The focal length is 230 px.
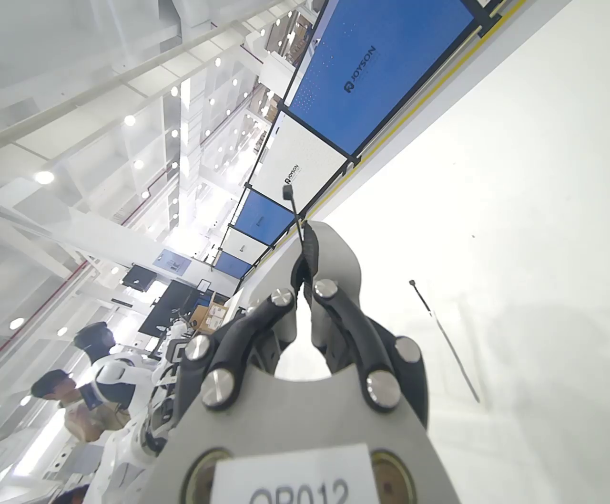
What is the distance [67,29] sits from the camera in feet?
13.555

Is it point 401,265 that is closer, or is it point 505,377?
point 505,377

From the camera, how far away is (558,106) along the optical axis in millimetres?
217

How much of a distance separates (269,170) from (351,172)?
115.4 cm

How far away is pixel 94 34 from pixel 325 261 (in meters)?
7.821

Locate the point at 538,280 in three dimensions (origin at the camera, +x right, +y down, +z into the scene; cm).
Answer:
(17.7, 3.2, 16.6)

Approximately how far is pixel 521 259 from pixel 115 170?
8056 mm

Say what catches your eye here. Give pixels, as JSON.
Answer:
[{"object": "thin black plastic zip tie", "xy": [288, 192]}]

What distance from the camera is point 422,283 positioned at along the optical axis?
259 mm

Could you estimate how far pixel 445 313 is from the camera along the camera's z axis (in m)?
0.216

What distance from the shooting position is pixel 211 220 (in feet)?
25.089

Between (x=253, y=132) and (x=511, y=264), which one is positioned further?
(x=253, y=132)

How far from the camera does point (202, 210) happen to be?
7576 millimetres

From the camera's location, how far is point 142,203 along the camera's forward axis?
6919mm

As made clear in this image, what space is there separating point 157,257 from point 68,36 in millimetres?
4743

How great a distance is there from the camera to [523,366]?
15.0 centimetres

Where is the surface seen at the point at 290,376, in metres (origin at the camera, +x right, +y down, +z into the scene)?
(-0.035, 0.267, 0.415)

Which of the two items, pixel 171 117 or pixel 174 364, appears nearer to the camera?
pixel 174 364
